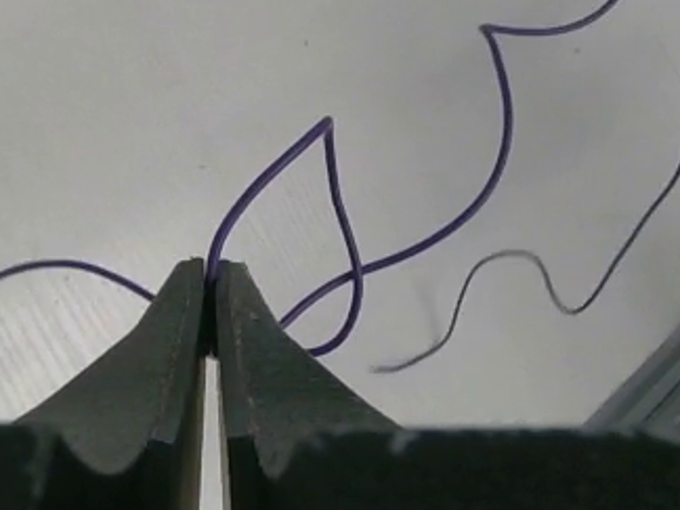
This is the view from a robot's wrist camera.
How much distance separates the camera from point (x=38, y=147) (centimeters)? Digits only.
34.7
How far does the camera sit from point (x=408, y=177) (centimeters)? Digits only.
45.9
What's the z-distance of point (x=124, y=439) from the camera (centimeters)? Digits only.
7.2
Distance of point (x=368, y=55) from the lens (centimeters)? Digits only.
46.0
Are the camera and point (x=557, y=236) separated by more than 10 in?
Yes
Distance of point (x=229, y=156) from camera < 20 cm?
No
